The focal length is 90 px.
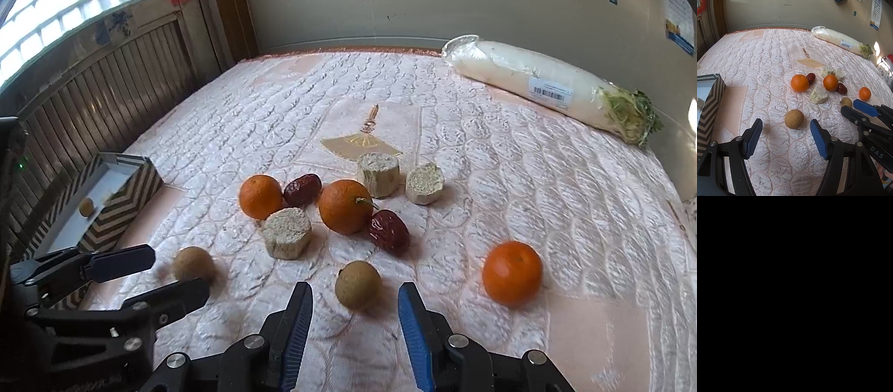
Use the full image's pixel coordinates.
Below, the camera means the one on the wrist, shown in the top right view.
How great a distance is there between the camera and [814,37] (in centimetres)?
36.1

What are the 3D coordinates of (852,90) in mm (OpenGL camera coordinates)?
(145, 19, -201)

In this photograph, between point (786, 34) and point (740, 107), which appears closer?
point (740, 107)

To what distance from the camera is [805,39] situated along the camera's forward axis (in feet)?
1.073

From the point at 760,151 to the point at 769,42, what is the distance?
32.0cm

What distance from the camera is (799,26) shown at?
547 millimetres

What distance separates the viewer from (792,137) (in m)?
0.124

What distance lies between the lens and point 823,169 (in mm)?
100

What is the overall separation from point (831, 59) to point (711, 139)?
1.184ft

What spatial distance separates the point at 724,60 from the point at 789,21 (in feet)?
1.873

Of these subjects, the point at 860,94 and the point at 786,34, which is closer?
the point at 860,94

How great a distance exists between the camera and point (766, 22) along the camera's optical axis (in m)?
0.484

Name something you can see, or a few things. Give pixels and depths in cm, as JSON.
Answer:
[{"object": "quilted pink bed", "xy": [772, 63], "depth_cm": 20.7}]

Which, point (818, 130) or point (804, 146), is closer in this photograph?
point (818, 130)

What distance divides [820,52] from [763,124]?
28.3 cm

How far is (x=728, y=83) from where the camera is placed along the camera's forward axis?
15.6cm

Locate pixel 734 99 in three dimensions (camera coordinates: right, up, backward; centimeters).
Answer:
(-10.5, -0.3, -13.9)

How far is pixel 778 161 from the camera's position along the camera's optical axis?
101 mm
